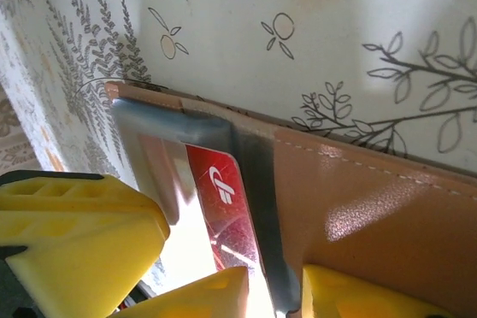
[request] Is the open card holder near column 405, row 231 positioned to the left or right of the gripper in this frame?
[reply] right
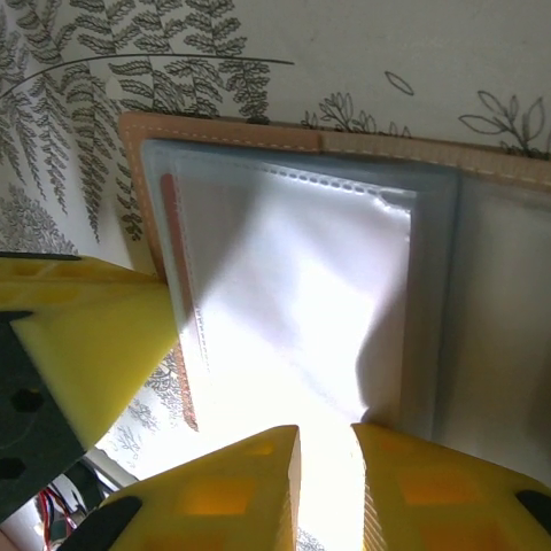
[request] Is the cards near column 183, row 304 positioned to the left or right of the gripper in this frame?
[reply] left
